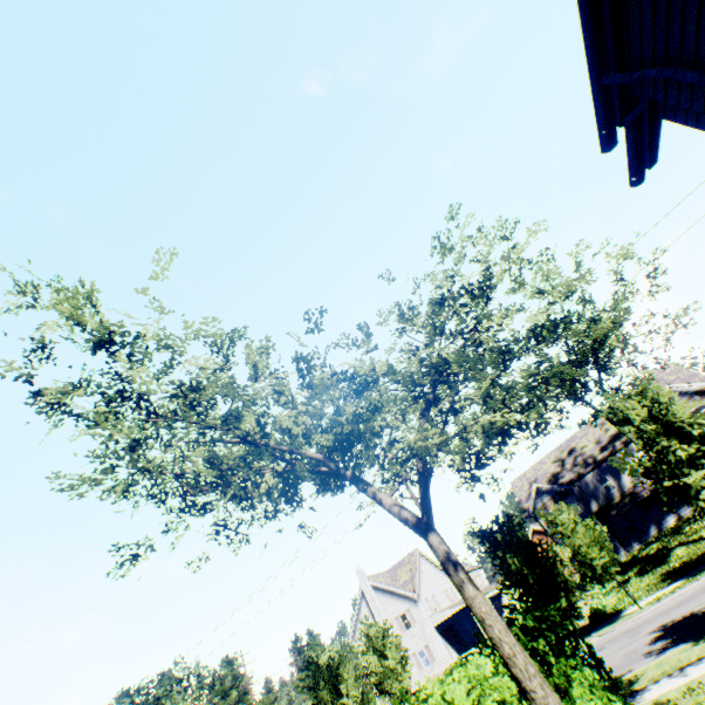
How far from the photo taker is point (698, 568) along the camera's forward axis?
833 inches

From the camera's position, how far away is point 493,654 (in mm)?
7914

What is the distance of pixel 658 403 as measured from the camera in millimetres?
12805

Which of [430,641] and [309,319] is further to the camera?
[430,641]

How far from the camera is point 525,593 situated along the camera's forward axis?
14.2m

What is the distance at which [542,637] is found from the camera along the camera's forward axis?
963cm

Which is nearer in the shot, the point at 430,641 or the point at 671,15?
the point at 671,15

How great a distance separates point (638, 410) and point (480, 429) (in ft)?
28.8

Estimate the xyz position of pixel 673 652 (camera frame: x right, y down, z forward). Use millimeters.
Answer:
(10568, 9933, 12455)

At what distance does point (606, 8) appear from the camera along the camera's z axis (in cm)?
452

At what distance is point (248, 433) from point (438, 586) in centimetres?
4470

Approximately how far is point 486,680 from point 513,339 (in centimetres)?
745

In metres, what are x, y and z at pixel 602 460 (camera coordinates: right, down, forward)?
(24.38, 10.67, 37.18)

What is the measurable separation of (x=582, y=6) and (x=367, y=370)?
835cm

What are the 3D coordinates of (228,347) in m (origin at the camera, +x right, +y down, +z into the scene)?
(-3.18, -0.12, 9.47)

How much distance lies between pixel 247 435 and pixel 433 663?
4165cm

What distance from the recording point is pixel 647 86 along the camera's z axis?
5.16m

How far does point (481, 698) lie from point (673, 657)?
10.5 metres

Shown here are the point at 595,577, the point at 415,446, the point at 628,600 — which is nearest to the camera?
the point at 415,446

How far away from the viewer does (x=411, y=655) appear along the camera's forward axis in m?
39.0

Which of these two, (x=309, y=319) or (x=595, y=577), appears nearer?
(x=309, y=319)

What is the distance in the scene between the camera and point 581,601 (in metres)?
30.1

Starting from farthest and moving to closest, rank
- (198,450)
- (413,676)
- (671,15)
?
(413,676)
(198,450)
(671,15)
